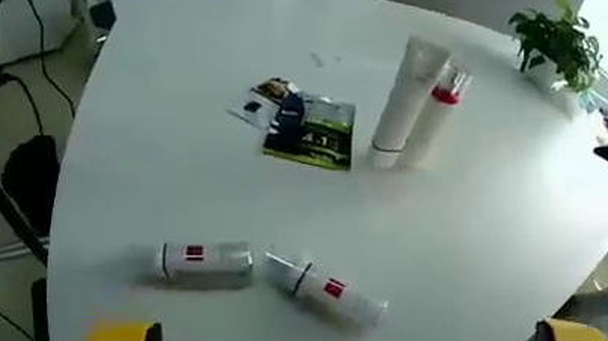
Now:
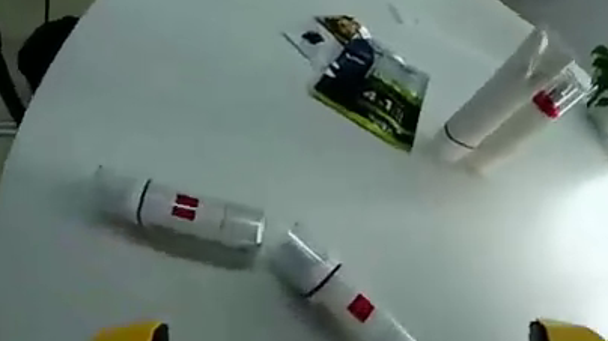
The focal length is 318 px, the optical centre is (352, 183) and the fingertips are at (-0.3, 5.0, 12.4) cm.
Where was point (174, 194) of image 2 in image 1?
[184, 248]
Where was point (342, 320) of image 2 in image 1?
[325, 302]
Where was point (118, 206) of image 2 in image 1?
[149, 268]
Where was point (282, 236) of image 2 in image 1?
[264, 257]
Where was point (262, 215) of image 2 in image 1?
[248, 245]
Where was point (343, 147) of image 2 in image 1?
[296, 184]
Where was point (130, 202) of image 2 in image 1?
[156, 262]
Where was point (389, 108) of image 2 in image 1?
[325, 143]
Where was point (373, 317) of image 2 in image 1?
[346, 293]
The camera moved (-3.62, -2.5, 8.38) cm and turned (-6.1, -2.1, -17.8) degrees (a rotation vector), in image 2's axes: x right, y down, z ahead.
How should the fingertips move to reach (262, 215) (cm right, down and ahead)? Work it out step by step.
In image 1: (248, 245)
Lens distortion: small
Corrected for the turn = (248, 245) rotated by (6.1, 2.1, 17.8) degrees = (253, 178)
Disparity in y = 178 − 215 = -37 px
Pixels from centre = 178 − 183 = -5 px
Depth = (focal length × move down − pixels from centre × move ahead) / disparity = (318 × (-2.5) − (-5) × 8.38) / (-37) = (-795 − (-41.9)) / (-37) = -753.1 / (-37) = 20.4 cm
Right of the camera ≈ -5.9 cm
Down from the camera ≈ 2.2 cm
From the fingertips = (right, down, depth) − fingertips = (-5.9, 2.2, 20.4) − (-0.3, 5.0, 12.4) = (-5.6, -2.8, 8.0) cm
Would closing now pinch that exact spot? no
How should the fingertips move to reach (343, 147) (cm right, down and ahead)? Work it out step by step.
In image 1: (296, 184)
Lens distortion: small
Corrected for the turn = (296, 184) rotated by (6.1, 2.1, 17.8) degrees = (315, 135)
Disparity in x = 315 − 343 = -28 px
Pixels from centre = 315 − 352 = -37 px
Depth = (focal length × move right − pixels from centre × move ahead) / disparity = (318 × (-3.62) − (-37) × 8.38) / (-28) = (-1151.16 − (-310.06)) / (-28) = -841.1 / (-28) = 30.0 cm
Right of the camera = (x − centre x) × depth / focal length = (343 − 352) × 30.0 / 318 = -0.8 cm
Down from the camera = (y − centre y) × depth / focal length = (147 − 183) × 30.0 / 318 = -3.4 cm
From the fingertips = (right, down, depth) − fingertips = (-0.8, -3.4, 30.0) − (-0.3, 5.0, 12.4) = (-0.5, -8.4, 17.6) cm
Would closing now pinch that exact spot? no
